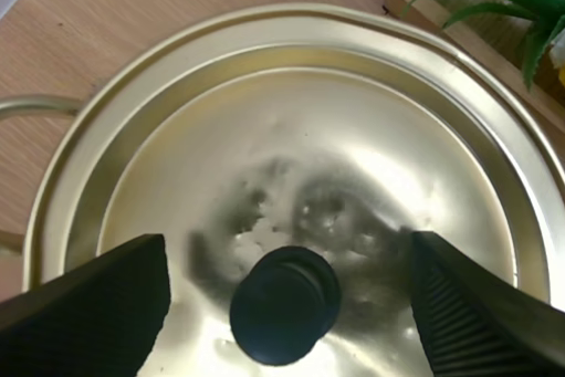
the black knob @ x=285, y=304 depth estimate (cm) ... 10.1
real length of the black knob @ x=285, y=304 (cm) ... 3.2
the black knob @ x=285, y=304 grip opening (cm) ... 2.3
